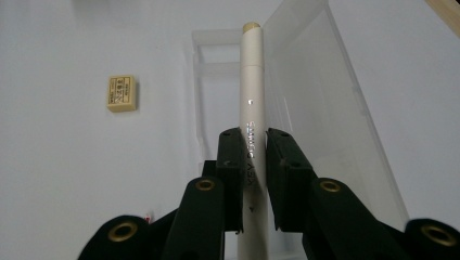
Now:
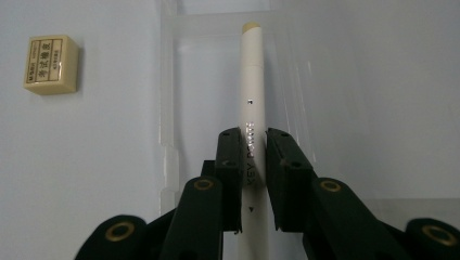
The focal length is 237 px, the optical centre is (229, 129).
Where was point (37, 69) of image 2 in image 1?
[115, 95]
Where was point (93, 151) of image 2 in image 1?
[149, 146]
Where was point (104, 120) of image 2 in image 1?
[155, 127]
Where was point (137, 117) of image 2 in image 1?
[177, 125]
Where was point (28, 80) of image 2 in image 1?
[110, 102]
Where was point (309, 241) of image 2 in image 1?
on the gripper
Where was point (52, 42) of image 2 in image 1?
[124, 79]
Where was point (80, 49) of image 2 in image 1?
[137, 83]
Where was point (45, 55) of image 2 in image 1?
[119, 87]
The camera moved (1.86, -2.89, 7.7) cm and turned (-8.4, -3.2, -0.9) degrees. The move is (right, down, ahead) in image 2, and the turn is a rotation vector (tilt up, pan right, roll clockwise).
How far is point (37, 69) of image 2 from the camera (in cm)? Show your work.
Same point in image 1: (115, 95)
Lens distortion: small
Corrected for the turn = (115, 95) rotated by (8.4, 3.2, 0.9) degrees = (128, 58)
Parallax in x = 128 − 37 = 91 px
Pixels from centre = 128 − 229 = -101 px
Depth = (focal length × move right − pixels from centre × move ahead) ÷ parallax = (237 × 1.86 − (-101) × 7.7) ÷ 91 = (440.82 − (-777.7)) ÷ 91 = 1218.52 ÷ 91 = 13.4 cm
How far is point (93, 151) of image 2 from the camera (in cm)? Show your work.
Same point in image 1: (149, 146)
Lens distortion: small
Corrected for the turn = (149, 146) rotated by (8.4, 3.2, 0.9) degrees = (163, 110)
Parallax in x = 163 − 93 = 70 px
Pixels from centre = 163 − 229 = -66 px
Depth = (focal length × move right − pixels from centre × move ahead) ÷ parallax = (237 × 1.86 − (-66) × 7.7) ÷ 70 = (440.82 − (-508.2)) ÷ 70 = 949.02 ÷ 70 = 13.6 cm
